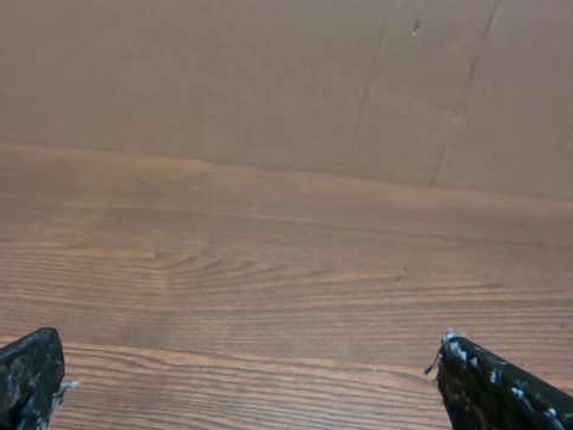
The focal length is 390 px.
Tell me the distance from the camera to the spot at pixel column 531, row 337. [meters] Leave out the unit. Answer: 0.370
Which is further into the scene, the spot at pixel column 257, row 263 or the spot at pixel column 469, row 94? Answer: spot at pixel column 469, row 94
So which is further, the spot at pixel column 112, row 17 or the spot at pixel column 353, row 126? Answer: spot at pixel column 353, row 126
